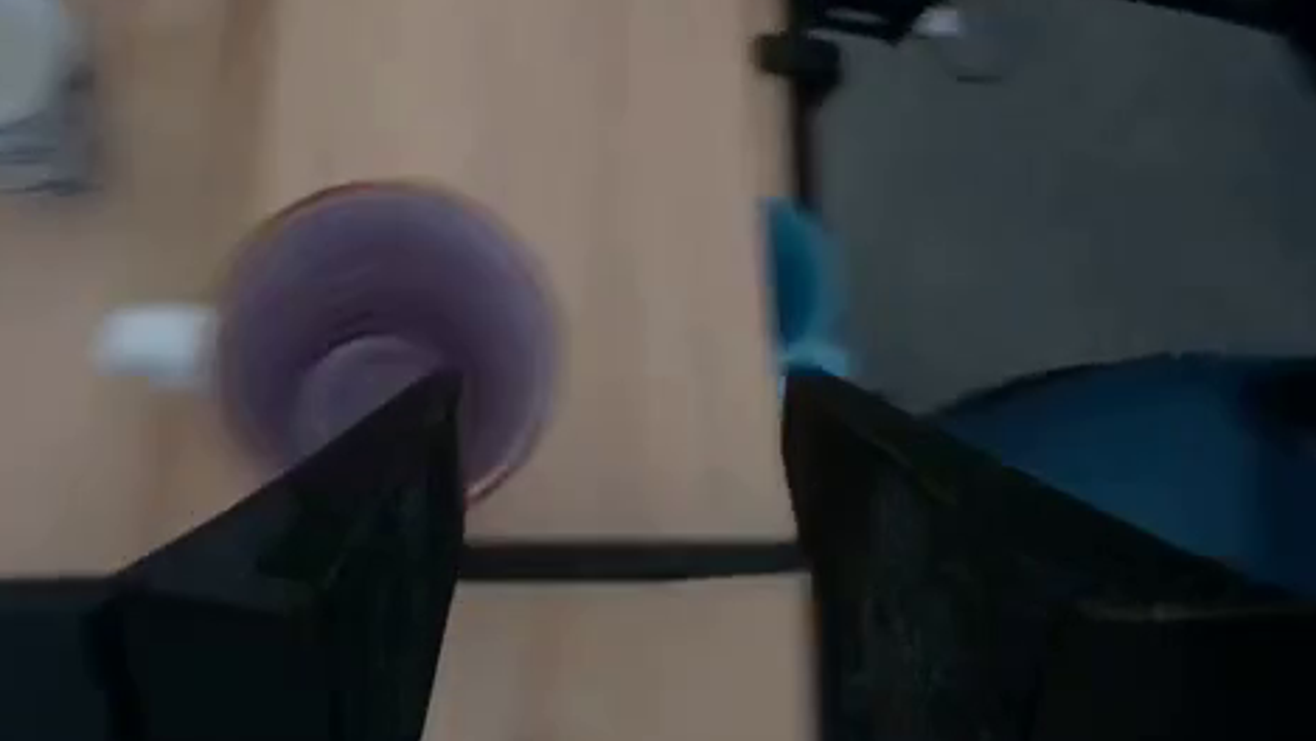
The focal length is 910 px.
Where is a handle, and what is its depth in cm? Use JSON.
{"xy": [150, 346], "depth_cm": 23.1}
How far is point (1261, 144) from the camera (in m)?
1.71
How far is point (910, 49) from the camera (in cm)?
158.6
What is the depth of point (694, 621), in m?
0.46
